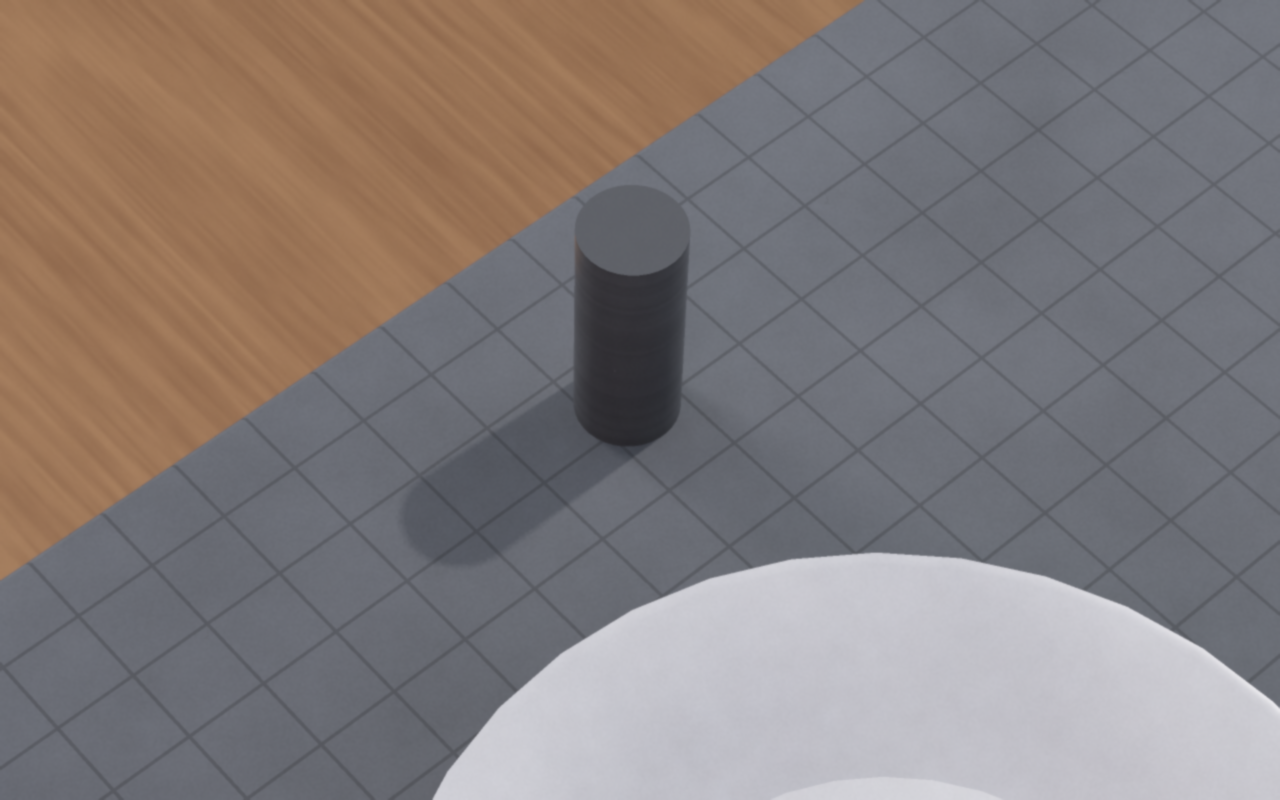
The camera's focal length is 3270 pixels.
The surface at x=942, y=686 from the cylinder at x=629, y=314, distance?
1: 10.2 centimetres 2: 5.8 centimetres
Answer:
1
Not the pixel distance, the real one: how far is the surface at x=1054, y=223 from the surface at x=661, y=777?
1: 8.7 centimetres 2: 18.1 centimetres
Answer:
2
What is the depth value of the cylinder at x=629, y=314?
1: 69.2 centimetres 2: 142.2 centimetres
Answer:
1
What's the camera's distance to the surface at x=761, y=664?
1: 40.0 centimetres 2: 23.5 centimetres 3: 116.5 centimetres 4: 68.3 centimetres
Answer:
4
